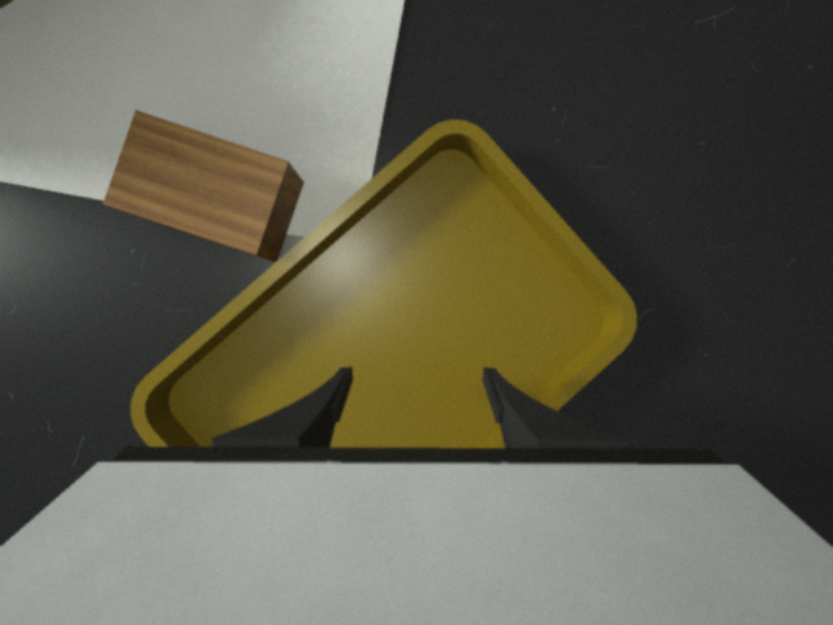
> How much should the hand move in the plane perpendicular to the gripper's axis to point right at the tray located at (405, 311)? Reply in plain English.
1 cm to the left and 1 cm up to line up with the tray located at (405, 311).
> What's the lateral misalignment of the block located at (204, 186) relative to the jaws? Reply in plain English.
Estimate: 8 cm to the left.
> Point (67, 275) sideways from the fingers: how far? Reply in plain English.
15 cm to the left or so.
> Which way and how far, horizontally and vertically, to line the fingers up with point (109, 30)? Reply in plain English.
Approximately 13 cm to the left and 13 cm up.
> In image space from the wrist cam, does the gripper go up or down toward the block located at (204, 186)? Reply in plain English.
Up, in the image.
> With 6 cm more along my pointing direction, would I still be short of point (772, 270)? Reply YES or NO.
NO.
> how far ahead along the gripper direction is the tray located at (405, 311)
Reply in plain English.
4 cm along the approach axis.
